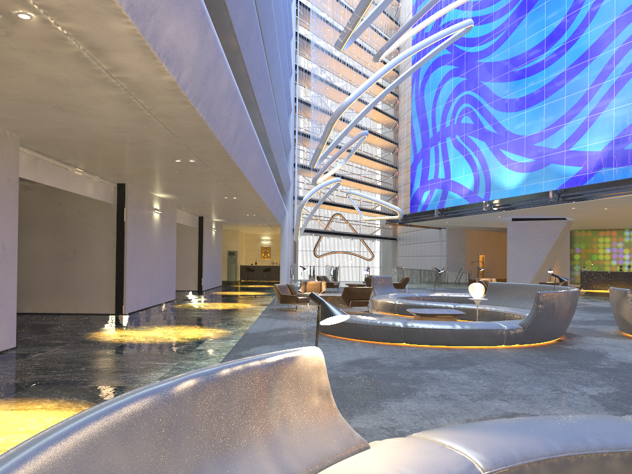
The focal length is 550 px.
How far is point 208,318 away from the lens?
537 inches

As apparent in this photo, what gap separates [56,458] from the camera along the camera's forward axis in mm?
1495

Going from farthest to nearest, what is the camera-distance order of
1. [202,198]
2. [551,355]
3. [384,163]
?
1. [384,163]
2. [202,198]
3. [551,355]

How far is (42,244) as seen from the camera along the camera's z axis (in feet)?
46.8

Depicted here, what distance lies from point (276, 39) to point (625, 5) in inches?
588

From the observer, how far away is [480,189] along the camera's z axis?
32137 millimetres

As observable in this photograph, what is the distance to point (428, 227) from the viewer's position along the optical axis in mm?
44732

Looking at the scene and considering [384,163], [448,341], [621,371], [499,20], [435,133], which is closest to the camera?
[621,371]

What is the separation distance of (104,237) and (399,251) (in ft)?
152

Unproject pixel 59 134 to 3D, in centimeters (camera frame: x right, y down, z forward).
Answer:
(-412, -194, 879)

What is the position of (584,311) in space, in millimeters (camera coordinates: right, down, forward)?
(8261, 1730, 16812)

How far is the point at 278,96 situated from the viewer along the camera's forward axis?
24461mm

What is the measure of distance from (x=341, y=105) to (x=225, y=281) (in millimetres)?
18119

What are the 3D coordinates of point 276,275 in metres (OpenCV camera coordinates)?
(-2.74, 1.37, 37.66)

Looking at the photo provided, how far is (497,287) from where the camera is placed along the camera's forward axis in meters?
13.7

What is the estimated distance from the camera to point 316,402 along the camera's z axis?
3.05 meters

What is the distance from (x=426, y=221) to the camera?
1490 inches

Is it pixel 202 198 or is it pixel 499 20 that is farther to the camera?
pixel 499 20

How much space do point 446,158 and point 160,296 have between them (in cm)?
2387

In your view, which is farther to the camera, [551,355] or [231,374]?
[551,355]

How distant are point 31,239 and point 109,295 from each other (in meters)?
2.50

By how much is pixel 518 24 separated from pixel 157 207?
2254cm
